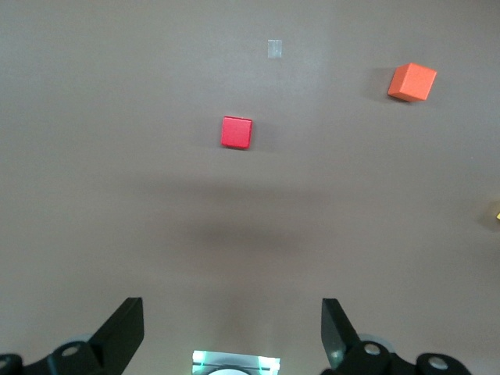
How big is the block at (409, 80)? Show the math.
Actual span ≈ 6.3 cm
Endpoints: (394, 76), (431, 88)
Span in the image = √((431 − 394)² + (88 − 76)²) = 39 px
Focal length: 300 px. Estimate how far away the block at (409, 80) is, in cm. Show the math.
Depth = focal length × actual span / span in the image = 300 × 6.3 / 39 = 48.5 cm
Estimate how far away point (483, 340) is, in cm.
68.1
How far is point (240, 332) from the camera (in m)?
0.669
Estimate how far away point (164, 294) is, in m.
0.643
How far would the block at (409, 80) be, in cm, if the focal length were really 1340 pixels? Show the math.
Depth = focal length × actual span / span in the image = 1340 × 6.3 / 39 = 216.5 cm
